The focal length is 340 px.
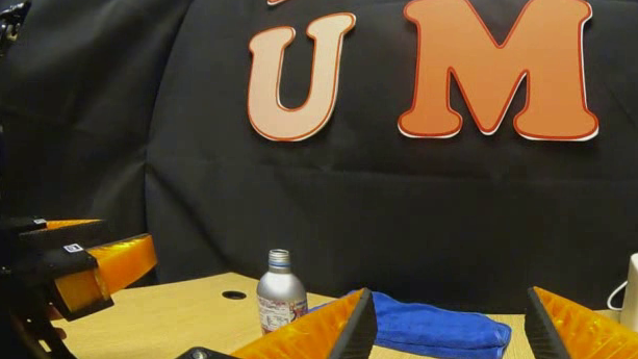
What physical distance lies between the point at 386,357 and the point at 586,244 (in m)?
0.40

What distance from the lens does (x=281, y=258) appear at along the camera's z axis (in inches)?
15.39

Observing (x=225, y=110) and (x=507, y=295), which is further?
(x=225, y=110)

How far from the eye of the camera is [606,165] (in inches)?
14.61

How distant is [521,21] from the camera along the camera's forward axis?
42.0 centimetres

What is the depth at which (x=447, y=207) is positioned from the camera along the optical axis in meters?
0.53

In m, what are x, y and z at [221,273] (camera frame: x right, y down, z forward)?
(-0.293, 0.288, 0.862)

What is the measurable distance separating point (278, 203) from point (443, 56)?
1.571 feet

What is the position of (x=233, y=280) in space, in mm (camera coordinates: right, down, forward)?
(-241, 289, 803)

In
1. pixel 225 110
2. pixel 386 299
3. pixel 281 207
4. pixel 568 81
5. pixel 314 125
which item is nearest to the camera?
pixel 568 81

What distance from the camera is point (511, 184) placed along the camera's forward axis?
467mm

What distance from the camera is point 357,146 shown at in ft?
2.00

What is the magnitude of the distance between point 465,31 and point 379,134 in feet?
0.87

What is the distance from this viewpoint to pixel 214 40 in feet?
2.90

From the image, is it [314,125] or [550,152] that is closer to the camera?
[550,152]

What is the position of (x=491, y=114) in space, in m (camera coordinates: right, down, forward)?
(0.275, -0.119, 0.467)

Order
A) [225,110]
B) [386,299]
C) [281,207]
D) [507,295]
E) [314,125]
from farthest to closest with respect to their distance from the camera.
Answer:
[225,110]
[281,207]
[314,125]
[386,299]
[507,295]

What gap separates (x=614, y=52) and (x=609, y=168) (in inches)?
9.03

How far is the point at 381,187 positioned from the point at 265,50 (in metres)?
0.47

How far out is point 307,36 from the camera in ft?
2.24

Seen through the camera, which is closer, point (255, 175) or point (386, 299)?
point (386, 299)

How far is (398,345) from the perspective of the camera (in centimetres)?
46.9

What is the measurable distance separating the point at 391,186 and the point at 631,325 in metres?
0.48
